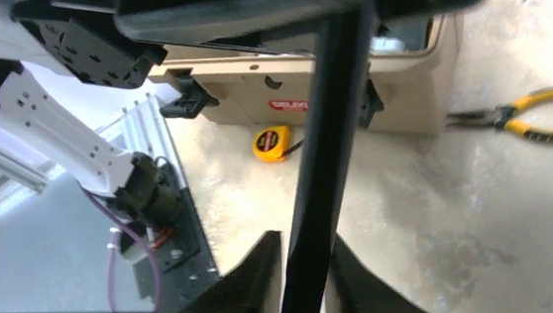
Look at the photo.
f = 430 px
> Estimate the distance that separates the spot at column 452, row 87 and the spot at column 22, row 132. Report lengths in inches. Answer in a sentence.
The distance from the spot at column 452, row 87 to the spot at column 22, row 132 is 21.5 inches.
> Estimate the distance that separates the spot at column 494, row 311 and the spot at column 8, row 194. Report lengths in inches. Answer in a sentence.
The distance from the spot at column 494, row 311 to the spot at column 8, row 194 is 37.9 inches.
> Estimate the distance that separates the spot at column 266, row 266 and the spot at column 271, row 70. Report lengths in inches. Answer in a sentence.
The distance from the spot at column 266, row 266 to the spot at column 271, row 70 is 17.3 inches.
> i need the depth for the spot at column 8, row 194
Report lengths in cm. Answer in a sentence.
Along the camera's viewing axis, the spot at column 8, row 194 is 95.6 centimeters out.
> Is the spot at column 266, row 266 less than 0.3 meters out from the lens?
Yep.
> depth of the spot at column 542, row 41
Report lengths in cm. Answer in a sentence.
Relative to the camera, the spot at column 542, row 41 sits at a depth of 59.0 centimeters.
